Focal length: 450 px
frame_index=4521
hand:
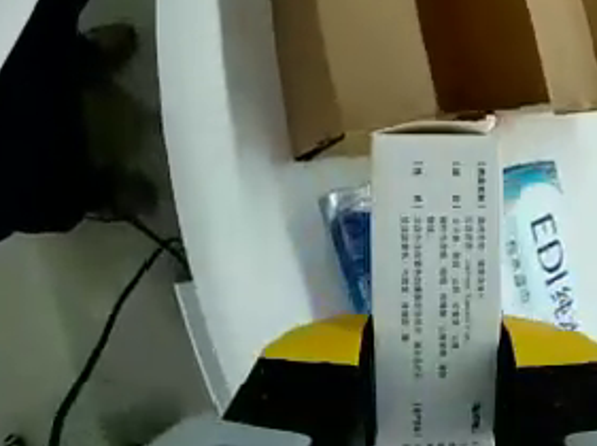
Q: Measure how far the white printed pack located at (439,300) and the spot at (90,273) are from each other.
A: 97.9cm.
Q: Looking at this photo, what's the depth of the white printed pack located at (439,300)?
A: 9.5cm.
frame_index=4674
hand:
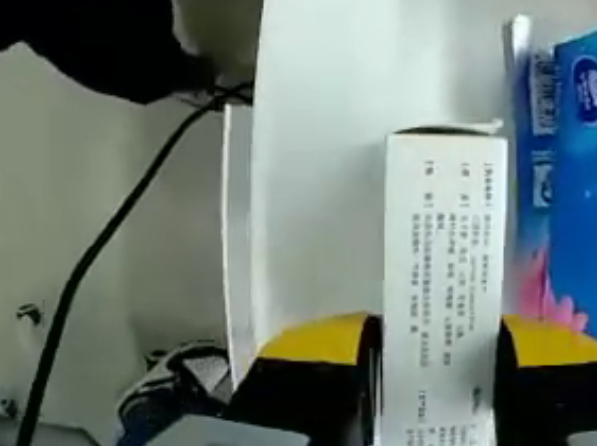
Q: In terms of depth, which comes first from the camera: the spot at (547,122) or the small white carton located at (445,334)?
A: The small white carton located at (445,334).
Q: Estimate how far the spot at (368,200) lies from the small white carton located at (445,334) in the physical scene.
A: 7.0cm.
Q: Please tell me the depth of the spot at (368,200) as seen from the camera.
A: 15.8cm.
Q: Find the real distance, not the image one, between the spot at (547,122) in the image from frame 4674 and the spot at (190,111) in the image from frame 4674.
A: 80.7cm.
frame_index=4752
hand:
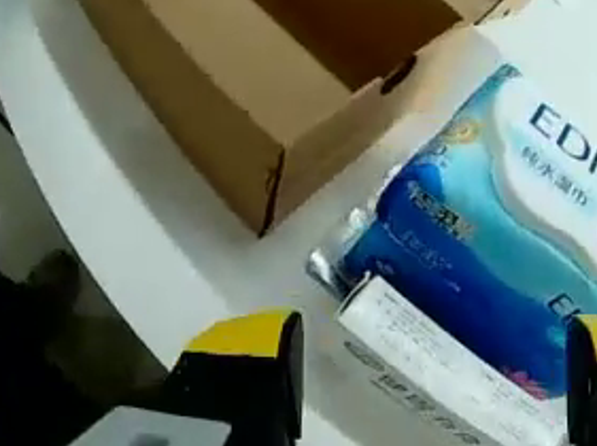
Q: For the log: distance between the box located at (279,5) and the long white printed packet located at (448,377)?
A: 28.5cm.
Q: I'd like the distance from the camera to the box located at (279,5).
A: 32.0cm.
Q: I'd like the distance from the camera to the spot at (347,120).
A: 20.5cm.
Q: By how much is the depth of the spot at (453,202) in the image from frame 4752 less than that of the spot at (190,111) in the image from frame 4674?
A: 71.4cm.
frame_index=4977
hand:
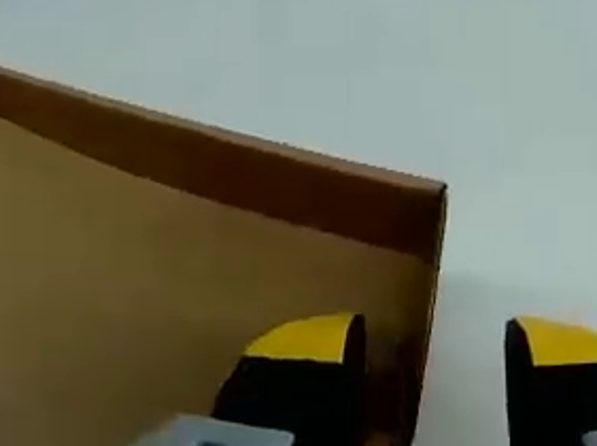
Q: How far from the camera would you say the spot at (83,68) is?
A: 28.1cm.
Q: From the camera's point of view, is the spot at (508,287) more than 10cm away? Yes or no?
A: Yes.
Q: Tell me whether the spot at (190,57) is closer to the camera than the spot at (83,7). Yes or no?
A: Yes.
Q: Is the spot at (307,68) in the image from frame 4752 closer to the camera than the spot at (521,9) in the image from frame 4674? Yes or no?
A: No.
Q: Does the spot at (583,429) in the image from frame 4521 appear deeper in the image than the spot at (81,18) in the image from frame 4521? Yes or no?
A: No.
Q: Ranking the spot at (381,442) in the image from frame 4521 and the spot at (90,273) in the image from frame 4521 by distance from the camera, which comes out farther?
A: The spot at (90,273) in the image from frame 4521.
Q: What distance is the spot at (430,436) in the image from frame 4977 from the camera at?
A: 18.4cm.
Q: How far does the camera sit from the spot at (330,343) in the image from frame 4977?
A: 10.0cm.
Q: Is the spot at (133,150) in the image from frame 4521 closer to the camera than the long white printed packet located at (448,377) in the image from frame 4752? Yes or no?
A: No.
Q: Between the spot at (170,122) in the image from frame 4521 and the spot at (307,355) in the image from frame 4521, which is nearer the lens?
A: The spot at (307,355) in the image from frame 4521.
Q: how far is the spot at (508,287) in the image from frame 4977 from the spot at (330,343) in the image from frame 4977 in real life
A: 12.2cm.
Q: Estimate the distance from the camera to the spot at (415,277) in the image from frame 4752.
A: 20.3cm.
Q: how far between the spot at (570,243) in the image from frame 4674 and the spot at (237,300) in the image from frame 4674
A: 13.2cm.
